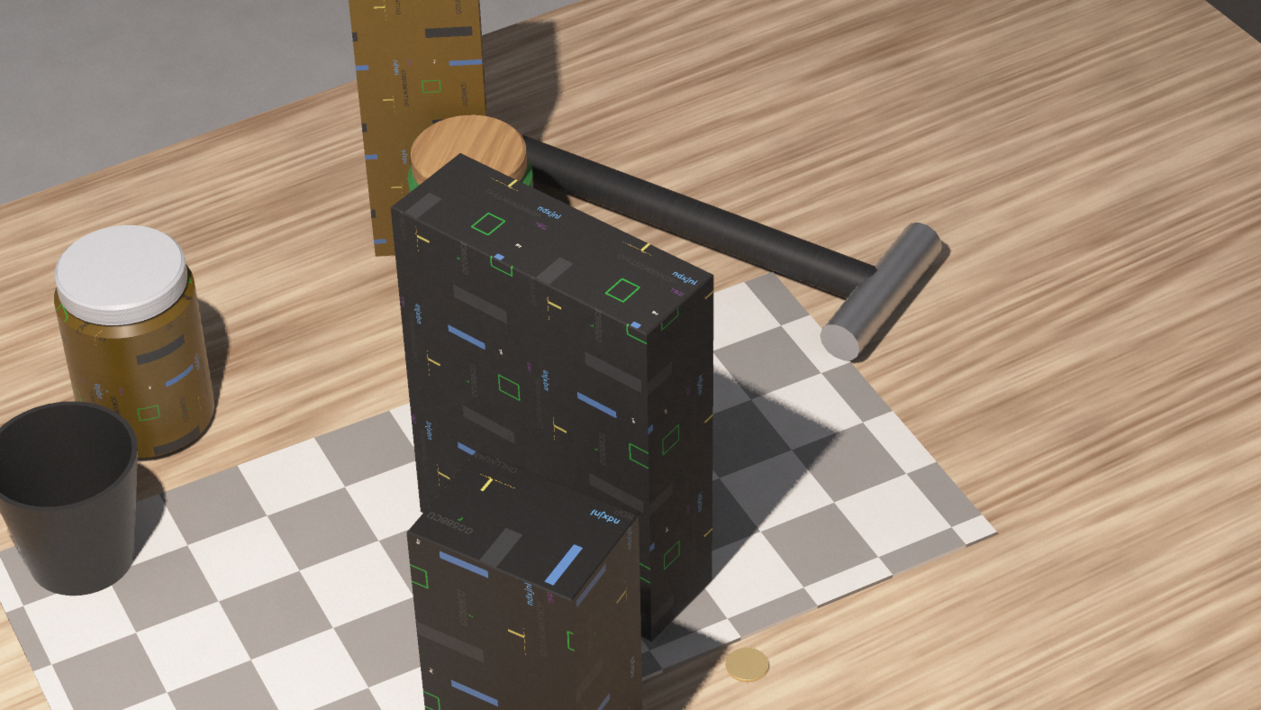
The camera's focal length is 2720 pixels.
nearer of the hammer near <757, 243> and the box near <561, 361> = box
d(the box near <561, 361>, the cup near <65, 473>) (metres) = 0.33
front-most of pixel <67, 127>, pixel <463, 368> = pixel <463, 368>
the coin near <747, 664> range from camera (metres) = 1.47
the cup near <65, 473> range from camera (metres) = 1.53
the hammer near <757, 243> / the coin near <747, 664> distance (metres) = 0.32
pixel <386, 535> depth (metres) = 1.54
pixel <64, 494> z-depth (metres) = 1.54
